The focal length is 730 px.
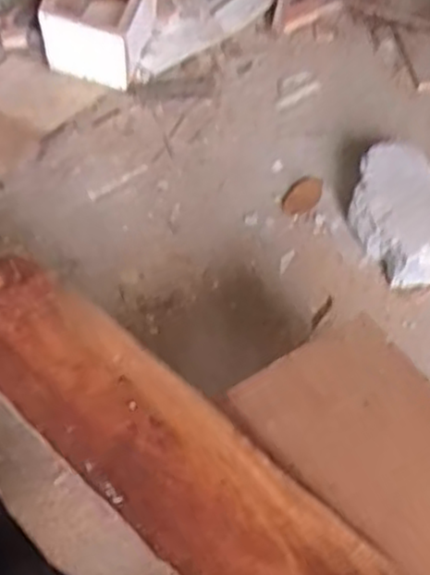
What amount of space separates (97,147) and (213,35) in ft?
1.041

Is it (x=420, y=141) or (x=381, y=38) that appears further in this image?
(x=381, y=38)

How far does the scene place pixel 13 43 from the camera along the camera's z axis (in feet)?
4.274

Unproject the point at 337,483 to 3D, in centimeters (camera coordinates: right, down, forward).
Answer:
(10.3, 16.5, 59.2)

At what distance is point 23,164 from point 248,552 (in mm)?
753

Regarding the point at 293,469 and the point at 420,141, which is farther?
the point at 420,141

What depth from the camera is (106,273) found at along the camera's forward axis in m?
1.014

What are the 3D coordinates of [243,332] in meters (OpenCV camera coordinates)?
(0.038, 0.061, 0.944)

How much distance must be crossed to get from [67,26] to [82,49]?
0.115 ft

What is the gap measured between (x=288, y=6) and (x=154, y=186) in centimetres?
44.8

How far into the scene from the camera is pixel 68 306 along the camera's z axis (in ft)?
2.217

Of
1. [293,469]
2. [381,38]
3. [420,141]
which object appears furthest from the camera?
[381,38]

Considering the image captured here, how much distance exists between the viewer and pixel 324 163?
1135 mm

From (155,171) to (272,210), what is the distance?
0.184 m

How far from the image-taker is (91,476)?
568 millimetres

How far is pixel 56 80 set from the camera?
1.236m

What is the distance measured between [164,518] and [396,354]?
266 mm

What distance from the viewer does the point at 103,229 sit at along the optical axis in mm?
1073

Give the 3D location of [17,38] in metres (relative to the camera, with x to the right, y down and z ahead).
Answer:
(-0.305, -0.381, 1.299)

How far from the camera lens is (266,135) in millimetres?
1183

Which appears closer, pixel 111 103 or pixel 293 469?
pixel 293 469

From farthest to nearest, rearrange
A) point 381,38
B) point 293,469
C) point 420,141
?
point 381,38 > point 420,141 > point 293,469

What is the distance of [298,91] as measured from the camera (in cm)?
124.0
